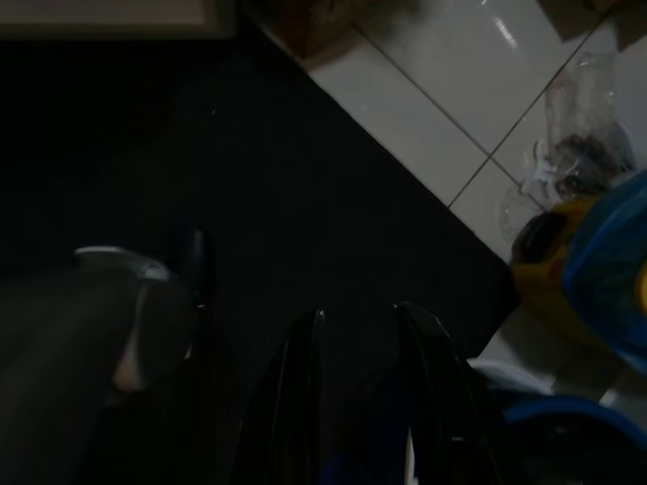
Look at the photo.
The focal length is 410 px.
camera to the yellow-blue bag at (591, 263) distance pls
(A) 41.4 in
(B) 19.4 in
B
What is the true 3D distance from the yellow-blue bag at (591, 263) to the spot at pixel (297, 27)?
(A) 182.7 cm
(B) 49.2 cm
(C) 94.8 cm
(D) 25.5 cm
B
